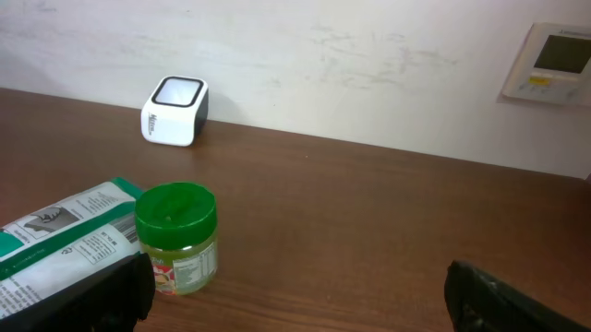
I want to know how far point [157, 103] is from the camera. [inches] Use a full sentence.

The z-distance from the camera to point [157, 103] is 19.8 inches.

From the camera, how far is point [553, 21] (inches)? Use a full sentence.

The depth of point [553, 21] is 19.2 inches.

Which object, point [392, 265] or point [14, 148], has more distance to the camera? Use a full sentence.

Seen from the camera, of point [392, 265] and point [14, 148] the further one is point [14, 148].

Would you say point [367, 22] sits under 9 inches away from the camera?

Nope.

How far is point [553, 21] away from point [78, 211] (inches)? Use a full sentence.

Point [553, 21] and point [78, 211] sit about 29.1 inches from each other.

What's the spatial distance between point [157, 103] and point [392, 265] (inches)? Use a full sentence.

The distance from point [157, 103] to point [392, 265] is 17.2 inches.

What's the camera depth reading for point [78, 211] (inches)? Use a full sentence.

The depth at point [78, 211] is 12.7 inches.

